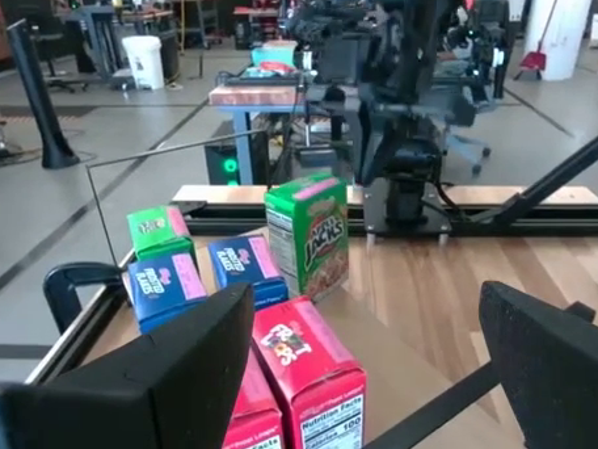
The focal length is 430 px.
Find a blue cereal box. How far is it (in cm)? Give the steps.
Location: (240, 255)
Opposite edges: (215, 281), (274, 266)
Size in the image = √((274 - 215)² + (281 - 266)²) = 61 px
Actual size ≈ 3.9 cm
Distance = focal length × actual size / size in the image = 430 × 3.9 / 61 = 27.5 cm
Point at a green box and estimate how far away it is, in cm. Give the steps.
Location: (161, 238)
Opposite edges: (132, 240), (188, 231)
Size in the image = √((188 - 132)² + (240 - 231)²) = 57 px
Actual size ≈ 4.1 cm
Distance = focal length × actual size / size in the image = 430 × 4.1 / 57 = 30.9 cm
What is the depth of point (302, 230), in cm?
38.8
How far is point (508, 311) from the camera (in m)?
0.092
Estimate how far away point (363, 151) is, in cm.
44.2
